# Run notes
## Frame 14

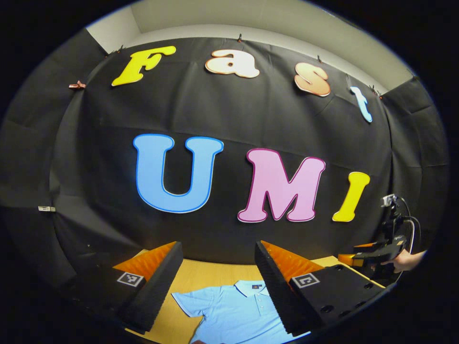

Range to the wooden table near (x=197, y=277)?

The camera sees the wooden table near (x=197, y=277) at a depth of 19.1 in.

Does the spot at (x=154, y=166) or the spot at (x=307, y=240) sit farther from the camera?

Seen from the camera, of the spot at (x=154, y=166) and the spot at (x=307, y=240) the further one is the spot at (x=307, y=240).

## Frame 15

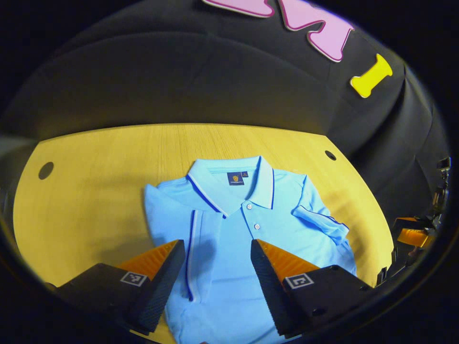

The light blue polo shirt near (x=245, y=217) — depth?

The distance from the camera to the light blue polo shirt near (x=245, y=217) comes out to 8.7 in.

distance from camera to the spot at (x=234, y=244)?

By my estimate, the spot at (x=234, y=244) is 7.3 in from the camera.

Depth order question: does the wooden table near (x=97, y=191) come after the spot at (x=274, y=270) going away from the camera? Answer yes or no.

Yes

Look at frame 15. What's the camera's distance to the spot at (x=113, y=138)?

The spot at (x=113, y=138) has a depth from the camera of 10.2 in.

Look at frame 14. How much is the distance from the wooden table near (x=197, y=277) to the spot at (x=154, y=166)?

The real-world distance between the wooden table near (x=197, y=277) and the spot at (x=154, y=166) is approximately 21.3 in.

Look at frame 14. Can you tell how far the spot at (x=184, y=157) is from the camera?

The depth of the spot at (x=184, y=157) is 20.2 in.

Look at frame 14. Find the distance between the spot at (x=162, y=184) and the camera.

The spot at (x=162, y=184) has a depth from the camera of 20.0 in.

